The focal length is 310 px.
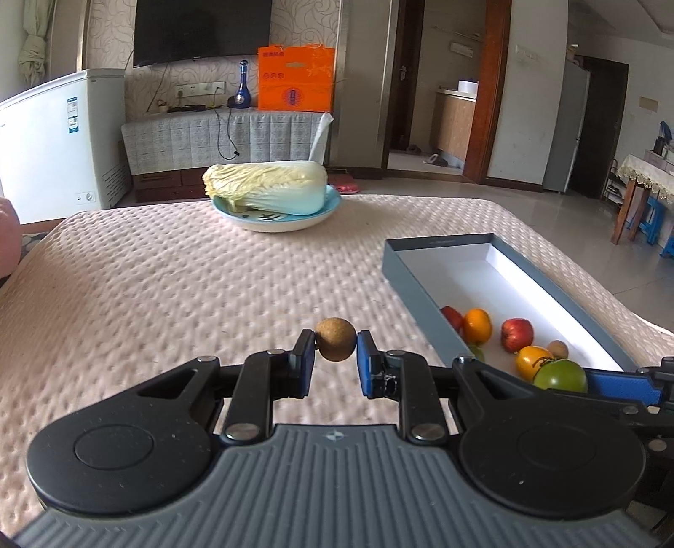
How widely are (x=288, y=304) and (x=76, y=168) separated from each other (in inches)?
68.05

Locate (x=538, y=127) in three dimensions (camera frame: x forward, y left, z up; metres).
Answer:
(2.318, -1.928, 1.299)

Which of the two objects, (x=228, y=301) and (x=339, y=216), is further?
(x=339, y=216)

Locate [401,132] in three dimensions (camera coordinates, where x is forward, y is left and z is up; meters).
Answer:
(3.342, -0.752, 1.520)

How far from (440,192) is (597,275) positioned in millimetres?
1313

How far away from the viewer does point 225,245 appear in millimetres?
404

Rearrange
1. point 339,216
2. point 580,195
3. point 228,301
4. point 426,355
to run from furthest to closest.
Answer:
point 580,195 > point 339,216 > point 228,301 > point 426,355

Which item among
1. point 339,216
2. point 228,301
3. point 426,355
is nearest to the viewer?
point 426,355

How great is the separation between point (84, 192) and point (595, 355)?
2.045 metres

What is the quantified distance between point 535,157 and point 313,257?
3.070 m

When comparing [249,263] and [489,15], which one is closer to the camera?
[249,263]

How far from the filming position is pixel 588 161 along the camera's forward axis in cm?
286.7

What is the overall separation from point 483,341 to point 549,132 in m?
3.181

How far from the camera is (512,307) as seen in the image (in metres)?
0.327

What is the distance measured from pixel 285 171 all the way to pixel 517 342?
0.376 metres

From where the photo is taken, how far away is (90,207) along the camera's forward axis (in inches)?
53.32

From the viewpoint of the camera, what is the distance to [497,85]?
203.8cm

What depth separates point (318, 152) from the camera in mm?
1709

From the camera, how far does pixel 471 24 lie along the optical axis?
2.672 meters

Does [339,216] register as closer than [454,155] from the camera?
Yes

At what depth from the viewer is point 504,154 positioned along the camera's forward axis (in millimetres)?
2425

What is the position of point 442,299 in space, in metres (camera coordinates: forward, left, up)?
(0.331, -0.117, -0.038)

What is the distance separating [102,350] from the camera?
0.227 m
